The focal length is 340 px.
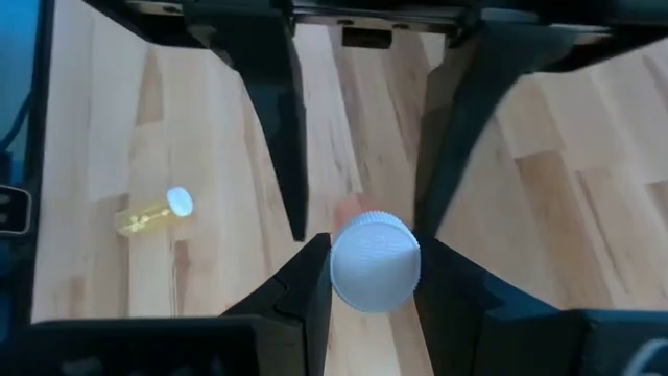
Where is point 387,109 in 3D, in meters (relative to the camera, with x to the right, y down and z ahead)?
(0.044, -0.073, 0.314)

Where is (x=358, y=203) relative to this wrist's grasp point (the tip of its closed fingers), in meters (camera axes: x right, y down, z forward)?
(0.005, -0.006, 0.182)

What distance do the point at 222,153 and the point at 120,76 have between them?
6.17 inches

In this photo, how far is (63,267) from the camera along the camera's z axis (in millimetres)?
309

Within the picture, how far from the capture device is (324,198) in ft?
0.98

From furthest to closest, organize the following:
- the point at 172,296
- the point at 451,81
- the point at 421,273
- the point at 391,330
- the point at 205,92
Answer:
the point at 205,92 > the point at 172,296 > the point at 391,330 > the point at 451,81 > the point at 421,273

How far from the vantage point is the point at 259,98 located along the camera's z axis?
0.10 meters

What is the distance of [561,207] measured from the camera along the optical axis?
0.897ft

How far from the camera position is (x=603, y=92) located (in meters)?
0.29

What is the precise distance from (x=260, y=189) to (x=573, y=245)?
0.866ft

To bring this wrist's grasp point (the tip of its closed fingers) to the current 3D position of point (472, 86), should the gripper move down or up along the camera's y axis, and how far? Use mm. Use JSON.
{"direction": "up", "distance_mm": 52}

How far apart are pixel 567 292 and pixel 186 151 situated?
13.80 inches

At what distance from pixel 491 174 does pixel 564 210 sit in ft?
0.21

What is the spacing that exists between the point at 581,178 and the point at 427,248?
0.26 m

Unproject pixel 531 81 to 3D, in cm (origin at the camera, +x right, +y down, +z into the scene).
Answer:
(17.3, -9.6, 30.4)

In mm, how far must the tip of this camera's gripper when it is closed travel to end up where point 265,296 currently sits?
50

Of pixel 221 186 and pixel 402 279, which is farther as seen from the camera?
pixel 221 186

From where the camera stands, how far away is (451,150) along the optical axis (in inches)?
4.62

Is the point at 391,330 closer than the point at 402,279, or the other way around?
the point at 402,279

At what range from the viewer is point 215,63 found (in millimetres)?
351

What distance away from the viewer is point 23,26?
397mm

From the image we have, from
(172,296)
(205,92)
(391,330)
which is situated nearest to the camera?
(391,330)

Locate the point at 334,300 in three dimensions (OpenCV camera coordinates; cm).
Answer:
(-0.5, 9.1, 27.5)

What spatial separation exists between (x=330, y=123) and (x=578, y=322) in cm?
29.1

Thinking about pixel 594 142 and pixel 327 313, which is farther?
pixel 594 142

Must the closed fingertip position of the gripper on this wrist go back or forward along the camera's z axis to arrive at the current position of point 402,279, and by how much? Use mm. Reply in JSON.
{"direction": "back", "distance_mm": 19}

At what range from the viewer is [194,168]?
0.32 meters
